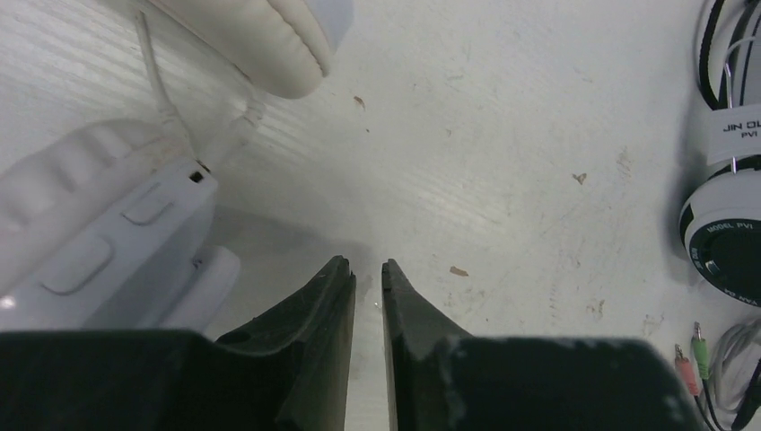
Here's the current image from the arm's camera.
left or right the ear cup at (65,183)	left
